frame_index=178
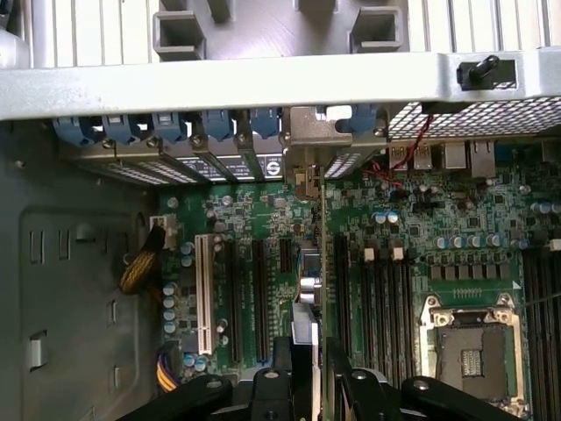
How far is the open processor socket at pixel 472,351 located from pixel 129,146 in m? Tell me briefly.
About 0.271 m apart.

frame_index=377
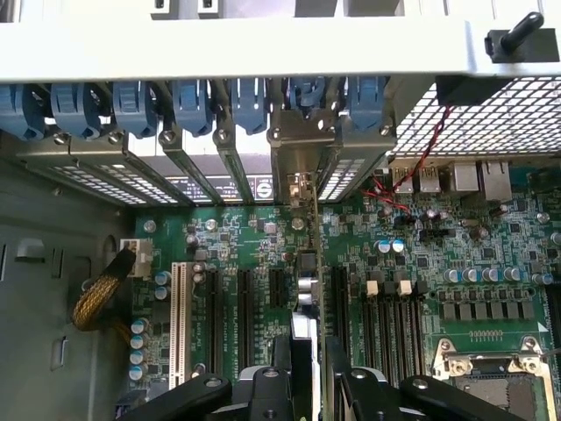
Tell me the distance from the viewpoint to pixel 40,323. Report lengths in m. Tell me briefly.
It's about 0.152 m away.

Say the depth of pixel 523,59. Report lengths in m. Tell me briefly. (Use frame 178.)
0.115 m.

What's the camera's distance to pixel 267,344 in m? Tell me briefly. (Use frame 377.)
Close to 0.222 m.

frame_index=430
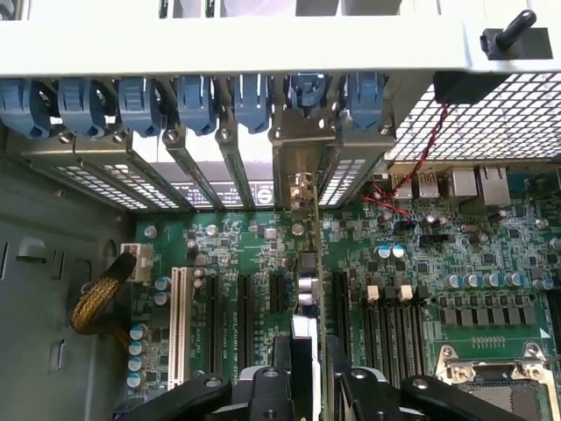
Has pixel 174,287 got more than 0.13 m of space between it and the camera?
yep

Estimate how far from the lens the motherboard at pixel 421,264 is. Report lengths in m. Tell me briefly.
I'd estimate 0.231 m.

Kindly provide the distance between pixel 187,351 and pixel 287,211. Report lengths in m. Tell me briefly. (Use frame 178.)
About 0.128 m, straight-line.

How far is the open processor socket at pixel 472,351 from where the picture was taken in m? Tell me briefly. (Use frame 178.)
Around 0.257 m.

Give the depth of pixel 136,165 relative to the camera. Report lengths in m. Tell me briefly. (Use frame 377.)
Pixel 136,165 sits about 0.148 m away.

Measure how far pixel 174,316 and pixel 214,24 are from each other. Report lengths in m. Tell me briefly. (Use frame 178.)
That's roughly 0.237 m.

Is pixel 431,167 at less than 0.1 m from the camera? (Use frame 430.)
nope

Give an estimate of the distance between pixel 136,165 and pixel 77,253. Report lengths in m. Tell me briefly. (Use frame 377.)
It's about 0.070 m.

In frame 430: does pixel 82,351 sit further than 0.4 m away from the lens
nope

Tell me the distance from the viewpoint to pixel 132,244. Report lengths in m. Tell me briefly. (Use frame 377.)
About 0.209 m.

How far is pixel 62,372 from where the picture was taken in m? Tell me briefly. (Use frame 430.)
It's roughly 0.165 m from the lens.

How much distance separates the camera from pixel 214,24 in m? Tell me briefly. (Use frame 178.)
I'd say 0.284 m.

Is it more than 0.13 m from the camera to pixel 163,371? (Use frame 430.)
yep

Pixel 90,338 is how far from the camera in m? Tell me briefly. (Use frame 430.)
I'd estimate 0.189 m.

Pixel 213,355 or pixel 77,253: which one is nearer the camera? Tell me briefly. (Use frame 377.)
The closer one is pixel 77,253.

